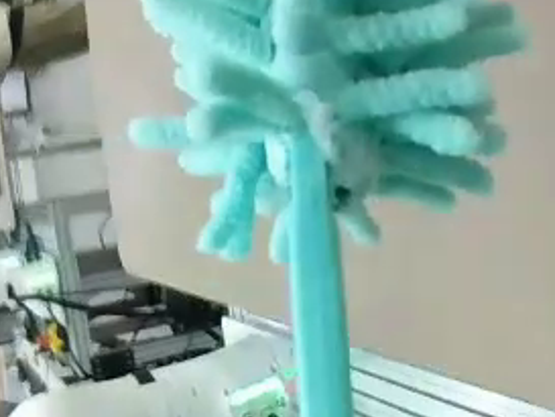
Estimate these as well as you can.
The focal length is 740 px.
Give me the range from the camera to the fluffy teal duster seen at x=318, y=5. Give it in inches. 5.6
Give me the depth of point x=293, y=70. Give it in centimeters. 14.3
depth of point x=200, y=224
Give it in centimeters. 83.7
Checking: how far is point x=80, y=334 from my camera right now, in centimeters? 237.5
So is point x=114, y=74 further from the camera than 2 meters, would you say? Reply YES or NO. NO
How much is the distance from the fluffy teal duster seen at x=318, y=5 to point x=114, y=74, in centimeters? 94.8
